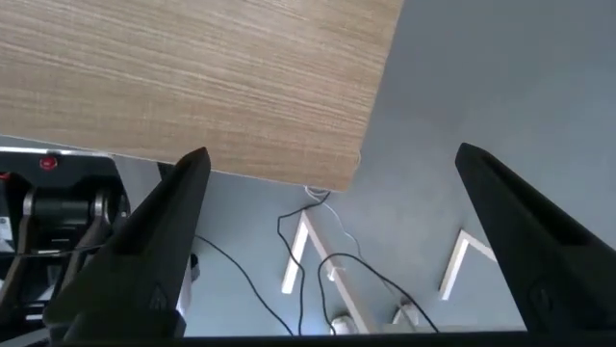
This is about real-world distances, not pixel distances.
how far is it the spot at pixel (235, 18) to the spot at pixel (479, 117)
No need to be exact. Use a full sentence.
The spot at pixel (235, 18) and the spot at pixel (479, 117) are 1184 mm apart.
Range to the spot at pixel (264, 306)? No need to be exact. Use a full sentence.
The camera depth at the spot at pixel (264, 306) is 1170 mm.
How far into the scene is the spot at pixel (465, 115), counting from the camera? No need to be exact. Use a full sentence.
Along the camera's viewing axis, the spot at pixel (465, 115) is 1175 mm out.
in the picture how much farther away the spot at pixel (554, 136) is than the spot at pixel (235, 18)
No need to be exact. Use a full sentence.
From the viewpoint, the spot at pixel (554, 136) is farther than the spot at pixel (235, 18) by approximately 1048 mm.
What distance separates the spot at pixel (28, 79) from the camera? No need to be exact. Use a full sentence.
The distance between the lens and the spot at pixel (28, 79) is 233 mm.
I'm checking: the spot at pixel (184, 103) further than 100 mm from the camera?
yes
